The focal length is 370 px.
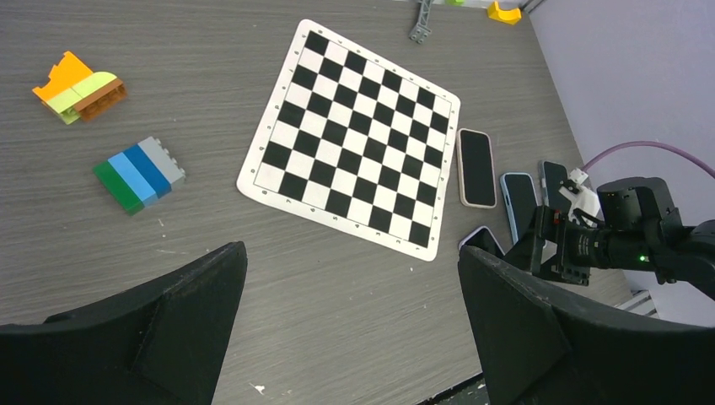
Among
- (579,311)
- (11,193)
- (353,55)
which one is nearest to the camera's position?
(579,311)

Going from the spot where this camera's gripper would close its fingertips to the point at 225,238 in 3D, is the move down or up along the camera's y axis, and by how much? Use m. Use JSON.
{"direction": "down", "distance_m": 0.028}

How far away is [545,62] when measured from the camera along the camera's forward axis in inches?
34.07

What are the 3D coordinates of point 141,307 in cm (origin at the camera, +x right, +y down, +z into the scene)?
(-4.8, 2.3, 8.0)

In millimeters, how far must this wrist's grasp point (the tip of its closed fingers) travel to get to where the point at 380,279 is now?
425

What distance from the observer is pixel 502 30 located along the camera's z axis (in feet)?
2.73

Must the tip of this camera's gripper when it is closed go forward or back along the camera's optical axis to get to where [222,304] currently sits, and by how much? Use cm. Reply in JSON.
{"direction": "back", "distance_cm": 2.7}

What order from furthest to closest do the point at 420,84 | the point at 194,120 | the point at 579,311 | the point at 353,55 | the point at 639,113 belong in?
the point at 639,113, the point at 420,84, the point at 353,55, the point at 194,120, the point at 579,311

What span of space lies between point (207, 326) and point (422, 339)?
0.51m

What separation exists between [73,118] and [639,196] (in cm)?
70.5

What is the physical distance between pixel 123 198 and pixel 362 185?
32.8 centimetres

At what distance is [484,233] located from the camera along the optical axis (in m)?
0.65

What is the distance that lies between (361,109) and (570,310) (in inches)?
22.75

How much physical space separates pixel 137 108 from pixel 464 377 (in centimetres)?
62.4

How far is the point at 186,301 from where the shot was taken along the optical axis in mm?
97

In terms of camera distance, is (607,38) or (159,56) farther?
(607,38)

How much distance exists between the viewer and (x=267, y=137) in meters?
0.55

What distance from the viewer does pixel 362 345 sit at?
524mm

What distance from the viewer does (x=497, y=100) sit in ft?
2.51

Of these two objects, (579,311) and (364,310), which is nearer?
(579,311)

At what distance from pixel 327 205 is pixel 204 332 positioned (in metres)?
0.45

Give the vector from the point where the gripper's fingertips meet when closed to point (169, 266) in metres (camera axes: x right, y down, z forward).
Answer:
(-0.233, 0.060, 0.306)

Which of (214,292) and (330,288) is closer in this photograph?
(214,292)

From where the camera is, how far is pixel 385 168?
614 millimetres

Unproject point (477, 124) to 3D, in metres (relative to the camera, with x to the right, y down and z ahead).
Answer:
(0.240, -0.158, 0.725)

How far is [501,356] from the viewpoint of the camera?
0.10m

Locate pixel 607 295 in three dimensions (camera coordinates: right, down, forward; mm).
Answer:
(519, 191, 749)
